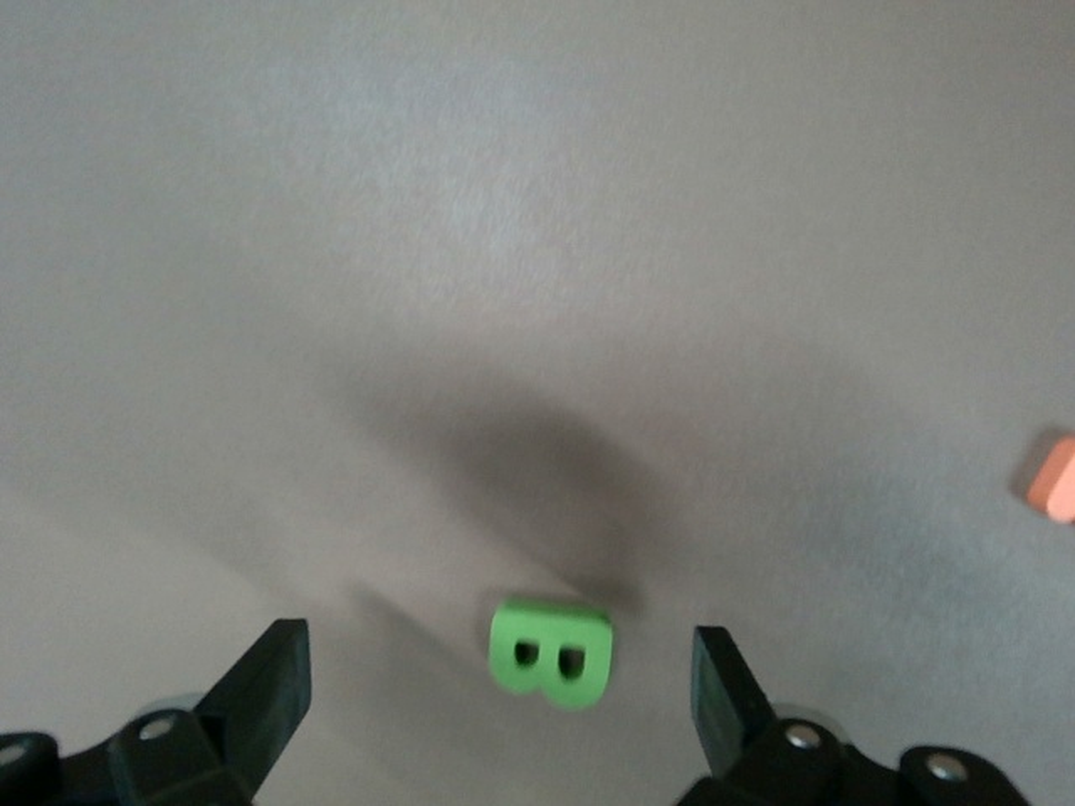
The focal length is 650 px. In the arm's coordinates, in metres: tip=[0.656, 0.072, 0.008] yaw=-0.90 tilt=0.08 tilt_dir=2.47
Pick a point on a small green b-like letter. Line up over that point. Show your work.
Small green b-like letter: at (550, 647)
Going straight down, the gripper lands at: (503, 651)
Gap right in the picture ≈ 0.013 m
Gap up in the picture ≈ 0.001 m
Picture right, in the arm's axes = (cos(yaw), sin(yaw)) = (cos(-0.90), sin(-0.90)) = (0.622, -0.783)
Picture up, in the arm's axes = (-sin(yaw), cos(yaw)) = (0.783, 0.622)
Move = gap right · picture right + gap up · picture up = 0.013 · (0.622, -0.783) + 0.001 · (0.783, 0.622) = (0.009, -0.010) m
Goal = tip + move = (0.656, 0.072) + (0.009, -0.010) = (0.665, 0.062) m
Distance to move = √(0.009² + (-0.010)²) = 0.013 m
Lined up before the move (within 0.02 m)? 0.013 < 0.02, so yes
